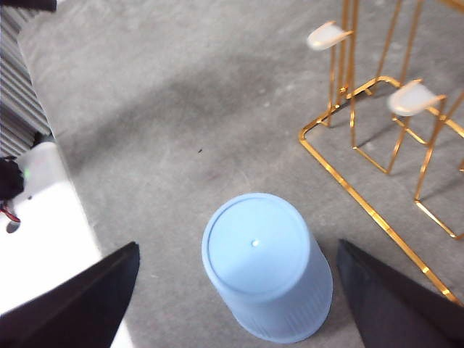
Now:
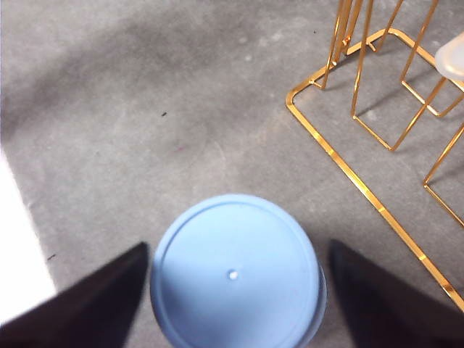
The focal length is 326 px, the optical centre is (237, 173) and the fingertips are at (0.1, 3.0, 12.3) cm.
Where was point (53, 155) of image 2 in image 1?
[112, 186]
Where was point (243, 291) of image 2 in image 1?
[261, 251]
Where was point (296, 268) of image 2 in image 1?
[295, 236]
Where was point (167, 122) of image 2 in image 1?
[202, 157]
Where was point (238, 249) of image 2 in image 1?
[259, 227]
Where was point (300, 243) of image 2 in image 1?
[297, 222]
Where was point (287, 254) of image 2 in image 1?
[288, 228]
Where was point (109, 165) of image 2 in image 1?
[157, 192]
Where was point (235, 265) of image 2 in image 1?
[256, 237]
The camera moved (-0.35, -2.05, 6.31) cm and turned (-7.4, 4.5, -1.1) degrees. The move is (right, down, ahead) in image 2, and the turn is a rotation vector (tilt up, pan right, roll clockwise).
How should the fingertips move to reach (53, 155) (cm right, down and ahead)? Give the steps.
Same point in image 1: (112, 186)
Lens distortion: small
Corrected for the turn = (112, 186) rotated by (7.4, -4.5, 1.1) degrees = (81, 141)
Disparity in x = 81 - 53 = 28 px
Pixels from centre = 81 - 237 = -156 px
Depth = (focal length * move right - pixels from centre * move ahead) / disparity = (326 * (-0.35) - (-156) * 6.31) / 28 = (-114.1 - (-984.36)) / 28 = 870.26 / 28 = 31.1 cm
Right of the camera = (x - centre x) * depth / focal length = (53 - 237) * 31.1 / 326 = -17.6 cm
Down from the camera = (y - centre y) * depth / focal length = (155 - 173) * 31.1 / 326 = -1.7 cm
Offset = (right, down, depth) - fingertips = (-17.6, -1.7, 31.1) - (0.1, 3.0, 12.3) = (-17.7, -4.7, 18.8) cm
Would the fingertips close on that exact spot? no
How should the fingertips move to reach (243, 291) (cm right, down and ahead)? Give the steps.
Same point in image 1: (261, 251)
Lens distortion: small
Corrected for the turn = (261, 251) rotated by (7.4, -4.5, 1.1) degrees = (234, 208)
Disparity in y = 208 - 291 = -83 px
Pixels from centre = 208 - 173 = 35 px
Depth = (focal length * move down - pixels from centre * move ahead) / disparity = (326 * (-2.05) - 35 * 6.31) / (-83) = (-668.3 - 220.85) / (-83) = -889.15 / (-83) = 10.7 cm
Right of the camera = (x - centre x) * depth / focal length = (243 - 237) * 10.7 / 326 = 0.2 cm
Down from the camera = (y - centre y) * depth / focal length = (291 - 173) * 10.7 / 326 = 3.9 cm
Offset = (right, down, depth) - fingertips = (0.2, 3.9, 10.7) - (0.1, 3.0, 12.3) = (0.1, 0.9, -1.6) cm
Would the fingertips close on that exact spot? yes
